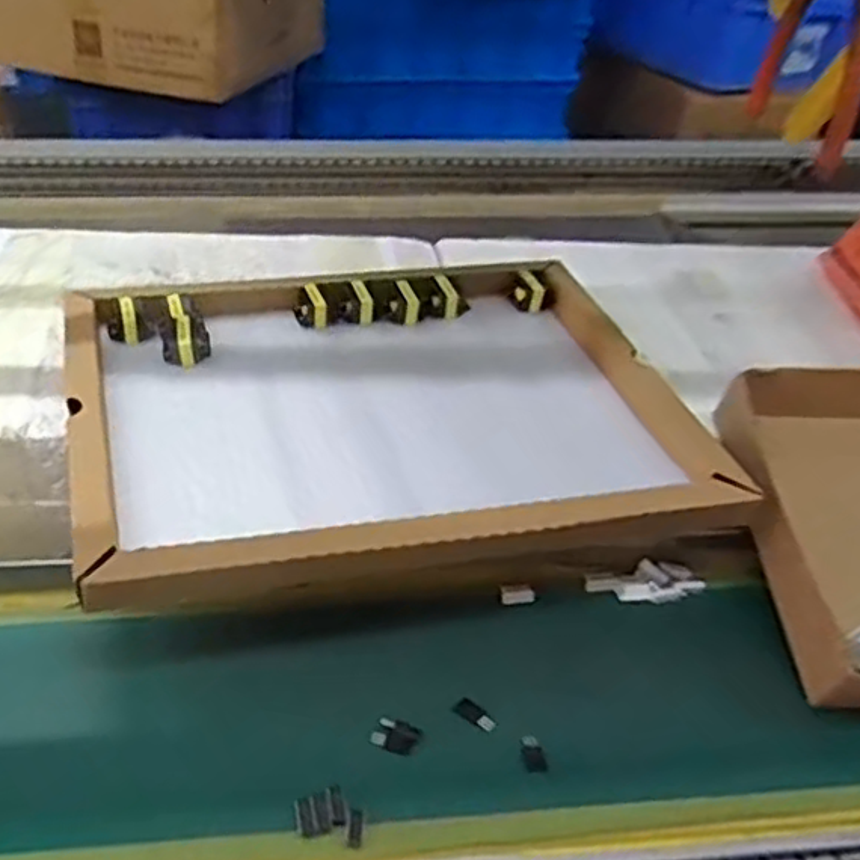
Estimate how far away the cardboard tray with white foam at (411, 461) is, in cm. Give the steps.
Edges: (71, 532), (756, 483)
Real span ≈ 44.2 cm
Span in pixels = √((756 - 71)² + (532 - 483)²) = 687 px
Focal length ≈ 850 px
Depth = focal length × real span / span in pixels = 850 × 44.2 / 687 = 54.7 cm
